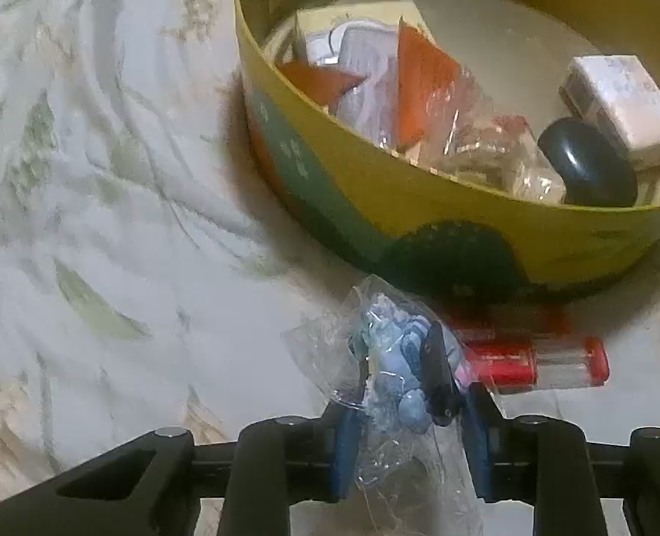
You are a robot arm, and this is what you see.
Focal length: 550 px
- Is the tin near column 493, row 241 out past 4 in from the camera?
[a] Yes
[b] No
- a
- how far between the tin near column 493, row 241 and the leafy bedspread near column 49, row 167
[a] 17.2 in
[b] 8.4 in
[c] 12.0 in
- b
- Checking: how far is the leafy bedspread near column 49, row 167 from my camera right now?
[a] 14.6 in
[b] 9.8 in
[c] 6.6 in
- b
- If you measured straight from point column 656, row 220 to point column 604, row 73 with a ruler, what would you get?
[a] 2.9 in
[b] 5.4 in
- b
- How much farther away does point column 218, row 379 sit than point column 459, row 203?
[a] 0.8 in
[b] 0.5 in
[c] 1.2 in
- c
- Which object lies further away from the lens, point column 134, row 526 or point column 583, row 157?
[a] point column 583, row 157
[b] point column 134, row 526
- a
